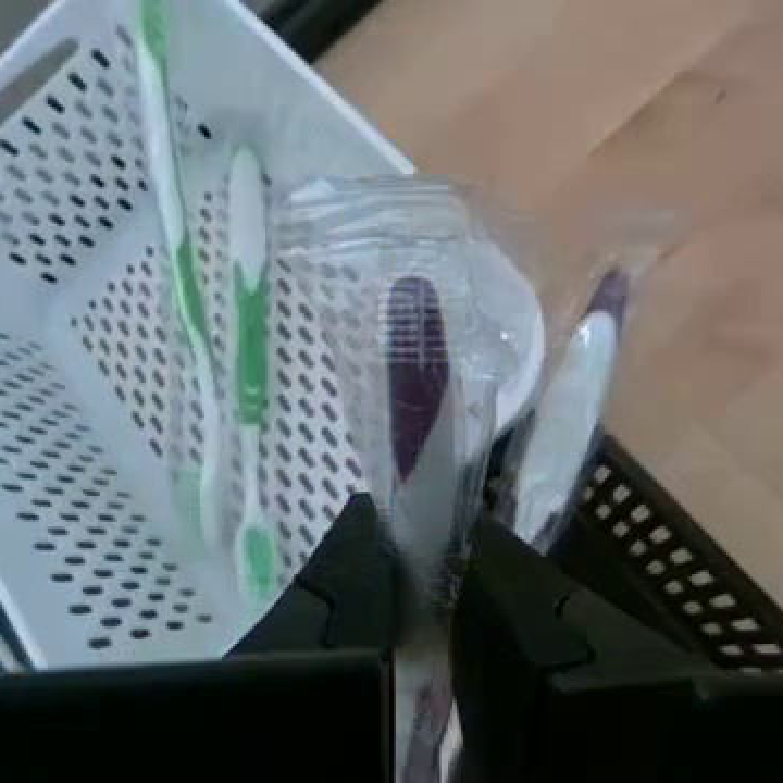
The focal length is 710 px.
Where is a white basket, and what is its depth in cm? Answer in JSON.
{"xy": [3, 251], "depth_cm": 26.7}
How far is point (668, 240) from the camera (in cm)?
23.2
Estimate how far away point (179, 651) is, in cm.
20.9
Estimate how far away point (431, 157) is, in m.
0.264
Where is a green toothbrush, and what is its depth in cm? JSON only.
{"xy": [253, 542], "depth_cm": 24.0}
